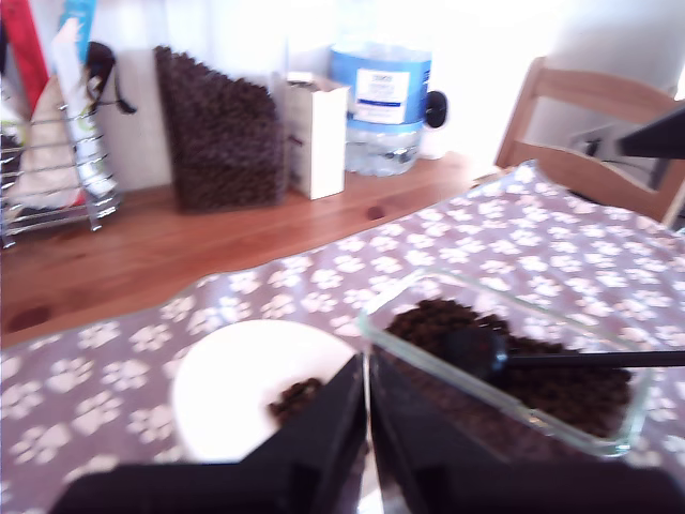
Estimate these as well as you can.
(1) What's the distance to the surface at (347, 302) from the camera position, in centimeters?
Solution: 47.6 cm
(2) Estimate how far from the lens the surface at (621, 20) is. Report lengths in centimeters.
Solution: 106.5 cm
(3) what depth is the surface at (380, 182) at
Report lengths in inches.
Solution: 29.6 in
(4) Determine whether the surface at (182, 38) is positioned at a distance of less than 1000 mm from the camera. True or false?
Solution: true
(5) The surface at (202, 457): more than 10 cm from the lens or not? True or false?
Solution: true
